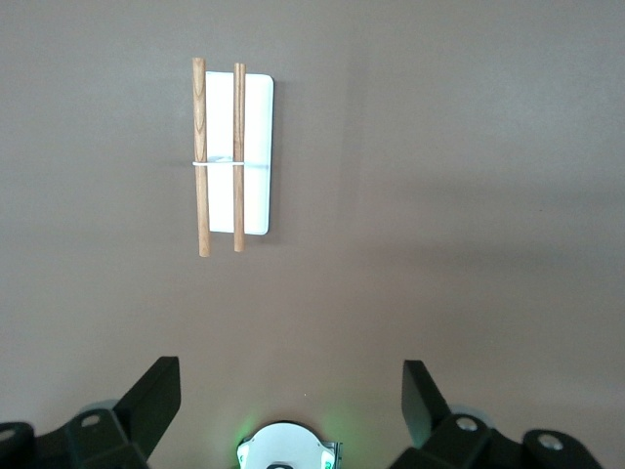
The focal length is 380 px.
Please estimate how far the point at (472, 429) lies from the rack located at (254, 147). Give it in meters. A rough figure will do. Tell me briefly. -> Between the point at (472, 429) and the rack located at (254, 147), the distance is 0.53 m.
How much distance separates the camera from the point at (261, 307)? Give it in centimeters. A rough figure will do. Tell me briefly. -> The camera sees the point at (261, 307) at a depth of 65 cm.
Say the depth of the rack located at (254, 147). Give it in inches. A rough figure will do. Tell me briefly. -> In camera coordinates, the rack located at (254, 147) has a depth of 23 in.
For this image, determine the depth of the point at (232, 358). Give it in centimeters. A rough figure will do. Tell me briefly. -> The depth of the point at (232, 358) is 68 cm.
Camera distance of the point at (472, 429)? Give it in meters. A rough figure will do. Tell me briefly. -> Along the camera's viewing axis, the point at (472, 429) is 0.10 m out.
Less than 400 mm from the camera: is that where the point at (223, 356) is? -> no
